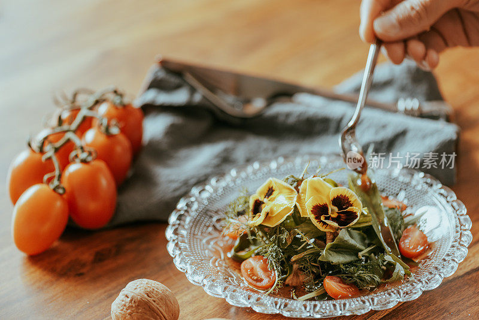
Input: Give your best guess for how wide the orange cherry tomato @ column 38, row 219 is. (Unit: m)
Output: About 0.038m across.
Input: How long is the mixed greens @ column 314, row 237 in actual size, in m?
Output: 0.125m or so.
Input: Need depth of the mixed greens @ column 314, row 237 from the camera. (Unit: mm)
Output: 522mm.
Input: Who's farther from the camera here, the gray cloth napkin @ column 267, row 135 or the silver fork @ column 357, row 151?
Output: The gray cloth napkin is more distant.
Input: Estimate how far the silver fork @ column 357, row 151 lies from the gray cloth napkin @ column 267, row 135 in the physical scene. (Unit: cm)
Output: ~15.3cm
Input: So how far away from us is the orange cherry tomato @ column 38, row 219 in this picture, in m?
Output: 0.565m from the camera.
